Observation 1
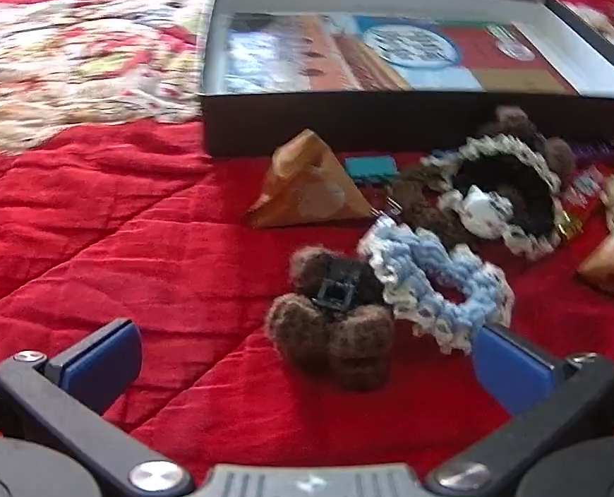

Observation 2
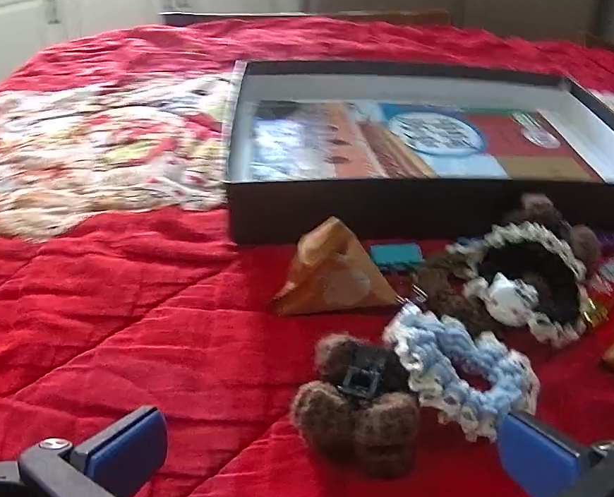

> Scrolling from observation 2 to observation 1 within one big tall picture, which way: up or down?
Down.
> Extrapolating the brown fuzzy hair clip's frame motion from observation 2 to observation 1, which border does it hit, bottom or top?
Top.
